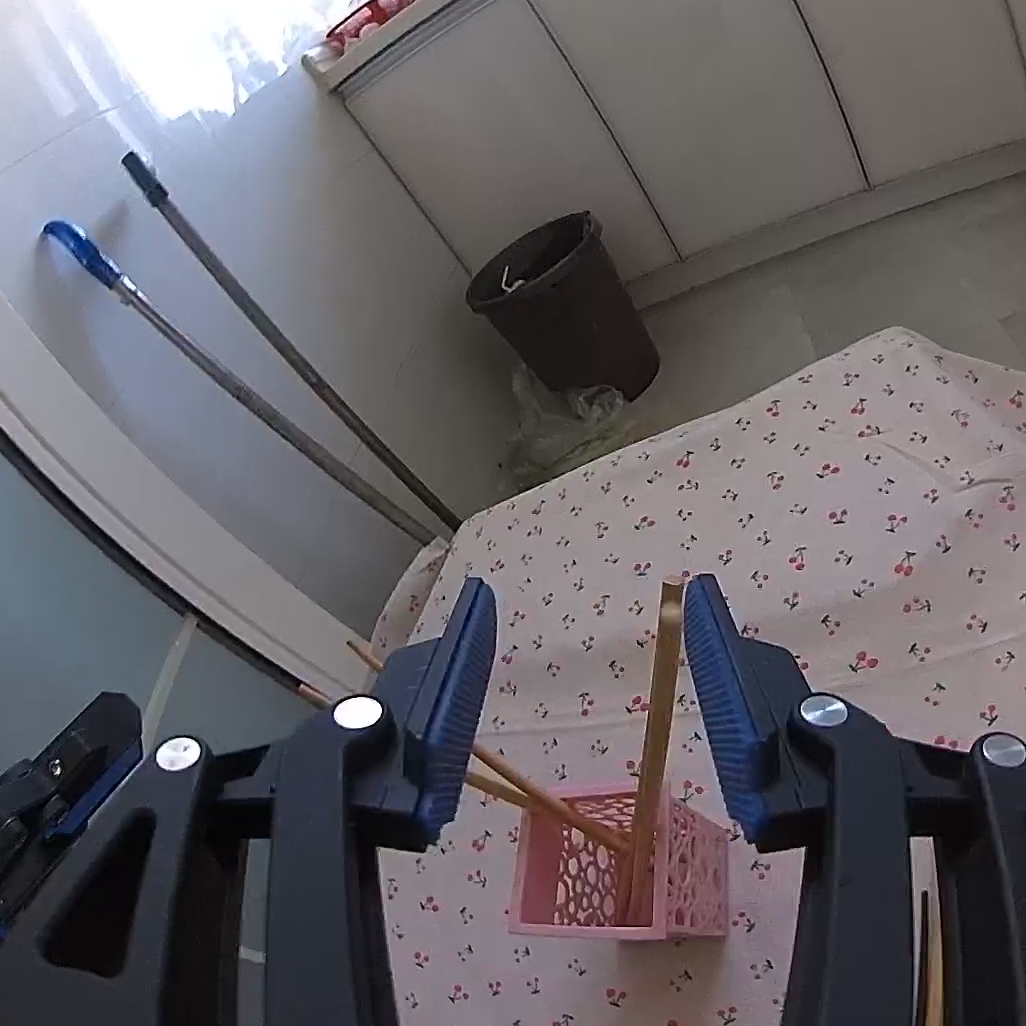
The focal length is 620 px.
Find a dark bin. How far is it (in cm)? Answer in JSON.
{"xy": [569, 318], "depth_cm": 96.7}
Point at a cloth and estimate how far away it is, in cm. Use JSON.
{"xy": [902, 517], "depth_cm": 37.1}
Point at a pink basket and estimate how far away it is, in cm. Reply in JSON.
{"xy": [563, 892], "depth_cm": 25.1}
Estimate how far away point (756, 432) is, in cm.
49.8
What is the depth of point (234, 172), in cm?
71.2
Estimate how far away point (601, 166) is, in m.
1.051
